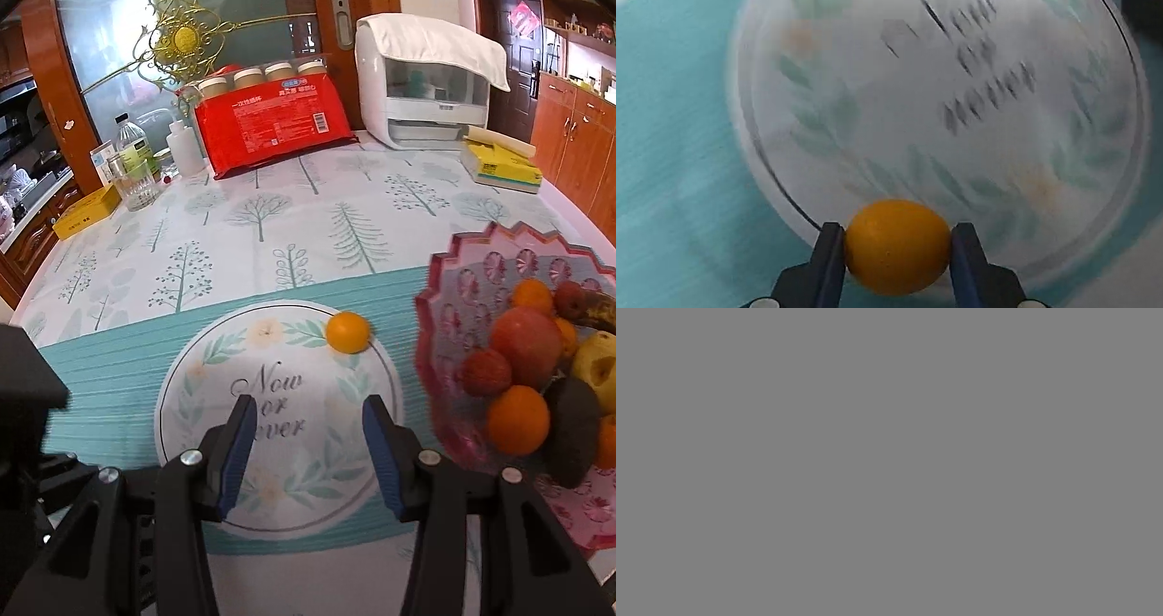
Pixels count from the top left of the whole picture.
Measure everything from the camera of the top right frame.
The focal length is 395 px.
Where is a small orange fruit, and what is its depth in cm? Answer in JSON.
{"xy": [896, 246], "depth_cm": 10.8}
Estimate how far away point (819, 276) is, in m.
0.087
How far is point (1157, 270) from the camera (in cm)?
15.0
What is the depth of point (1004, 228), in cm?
15.1
